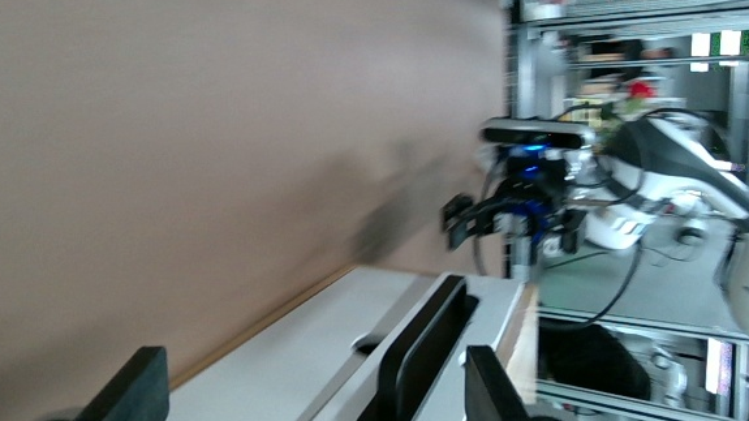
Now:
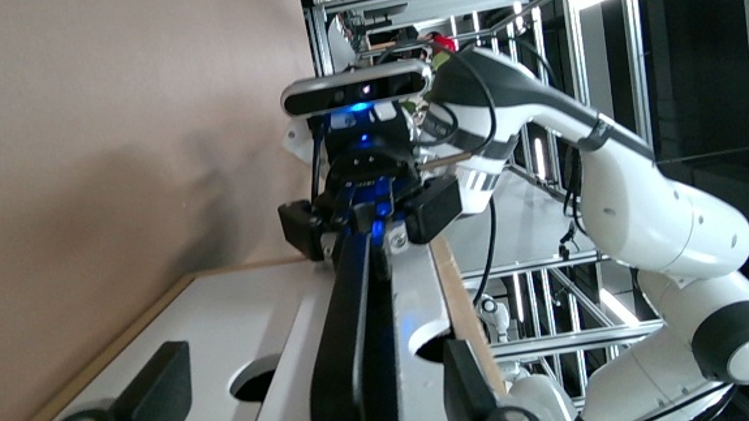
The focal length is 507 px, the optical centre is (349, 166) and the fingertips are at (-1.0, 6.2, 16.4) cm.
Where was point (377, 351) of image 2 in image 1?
[443, 351]
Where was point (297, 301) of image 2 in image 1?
[413, 302]
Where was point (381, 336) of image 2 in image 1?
[452, 337]
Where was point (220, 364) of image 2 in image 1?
[350, 330]
